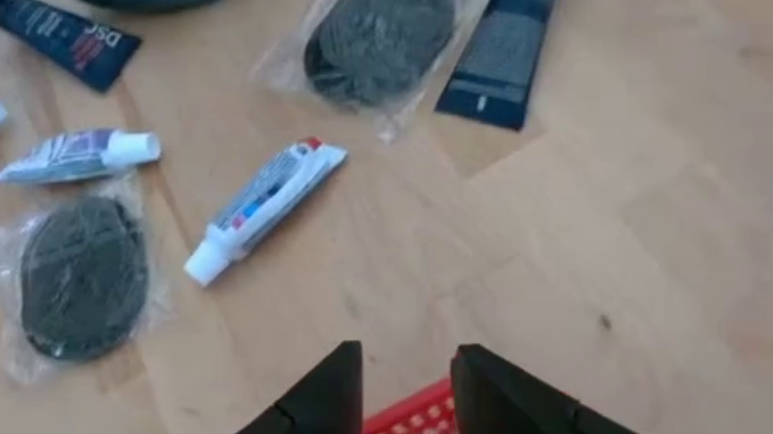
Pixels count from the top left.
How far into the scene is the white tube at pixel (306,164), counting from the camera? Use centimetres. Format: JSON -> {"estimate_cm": 26.4}
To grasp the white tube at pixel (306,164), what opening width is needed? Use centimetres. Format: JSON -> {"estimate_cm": 2.5}
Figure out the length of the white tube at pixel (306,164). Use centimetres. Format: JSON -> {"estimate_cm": 9.5}
